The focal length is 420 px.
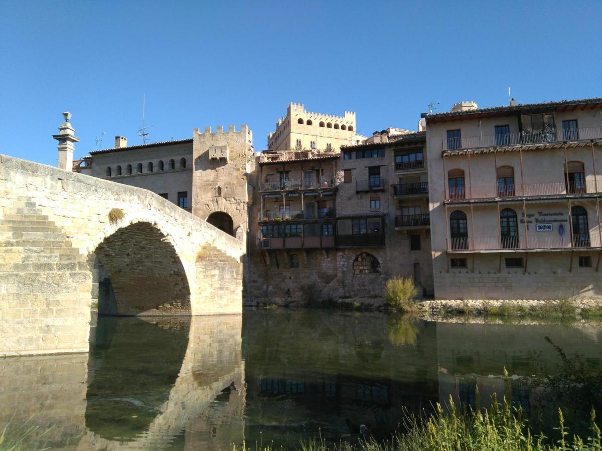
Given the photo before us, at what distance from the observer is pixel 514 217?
2450cm

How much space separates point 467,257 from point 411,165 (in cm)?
852

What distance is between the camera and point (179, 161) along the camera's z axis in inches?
1379

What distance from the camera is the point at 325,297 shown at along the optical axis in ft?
101

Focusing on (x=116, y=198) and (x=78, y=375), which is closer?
(x=78, y=375)

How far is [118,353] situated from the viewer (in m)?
12.6

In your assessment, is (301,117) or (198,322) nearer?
(198,322)

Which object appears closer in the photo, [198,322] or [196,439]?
[196,439]

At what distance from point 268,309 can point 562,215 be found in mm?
18739

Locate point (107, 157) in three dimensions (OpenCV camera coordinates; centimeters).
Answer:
(-1650, -583, 3600)

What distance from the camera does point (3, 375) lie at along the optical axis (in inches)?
344

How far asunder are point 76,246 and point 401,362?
9533 mm

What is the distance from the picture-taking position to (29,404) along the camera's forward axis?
7258 mm

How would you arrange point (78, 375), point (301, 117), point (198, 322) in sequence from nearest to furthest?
point (78, 375), point (198, 322), point (301, 117)

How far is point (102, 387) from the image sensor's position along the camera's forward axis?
28.5ft

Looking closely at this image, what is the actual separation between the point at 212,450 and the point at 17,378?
546cm

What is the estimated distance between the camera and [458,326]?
18766mm

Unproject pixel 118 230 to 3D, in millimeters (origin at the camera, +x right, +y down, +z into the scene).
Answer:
(-6653, 173, 15391)

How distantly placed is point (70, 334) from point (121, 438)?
5725 mm

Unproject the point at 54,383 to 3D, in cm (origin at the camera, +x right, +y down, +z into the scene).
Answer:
(-494, 317, 848)

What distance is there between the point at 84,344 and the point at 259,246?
21929mm

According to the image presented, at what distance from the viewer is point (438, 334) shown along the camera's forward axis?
16250 millimetres

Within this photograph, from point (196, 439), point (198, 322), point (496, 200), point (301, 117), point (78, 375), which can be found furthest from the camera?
point (301, 117)
